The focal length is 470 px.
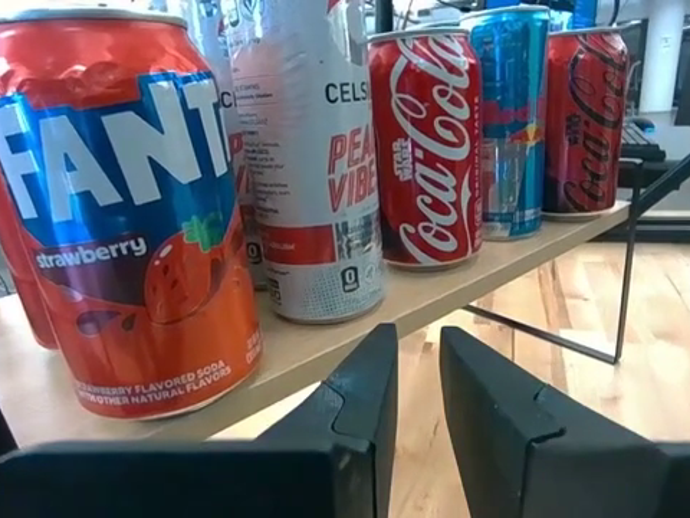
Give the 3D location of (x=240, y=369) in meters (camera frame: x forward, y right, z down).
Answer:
(0.165, -0.036, 0.039)

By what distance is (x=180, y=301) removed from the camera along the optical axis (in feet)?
0.477

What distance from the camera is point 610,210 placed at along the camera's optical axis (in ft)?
1.071

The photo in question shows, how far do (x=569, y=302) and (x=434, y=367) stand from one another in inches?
8.00

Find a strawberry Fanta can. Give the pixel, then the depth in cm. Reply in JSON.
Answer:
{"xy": [115, 216], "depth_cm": 13.2}

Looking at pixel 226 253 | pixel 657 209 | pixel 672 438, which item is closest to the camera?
pixel 226 253

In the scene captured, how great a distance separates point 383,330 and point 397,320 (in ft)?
0.358

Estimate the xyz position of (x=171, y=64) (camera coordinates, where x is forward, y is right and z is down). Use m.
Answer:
(0.130, -0.047, -0.053)

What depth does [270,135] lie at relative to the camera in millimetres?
181

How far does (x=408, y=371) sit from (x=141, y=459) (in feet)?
1.303

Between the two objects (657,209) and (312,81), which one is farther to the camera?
(657,209)

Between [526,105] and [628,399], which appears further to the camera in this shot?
[628,399]

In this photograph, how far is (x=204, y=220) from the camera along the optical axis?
5.67 inches

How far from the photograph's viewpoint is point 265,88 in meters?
0.175

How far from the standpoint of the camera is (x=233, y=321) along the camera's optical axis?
0.525 feet

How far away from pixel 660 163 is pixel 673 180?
1.054 feet

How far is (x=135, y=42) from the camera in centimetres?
12.6

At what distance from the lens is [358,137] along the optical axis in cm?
19.0
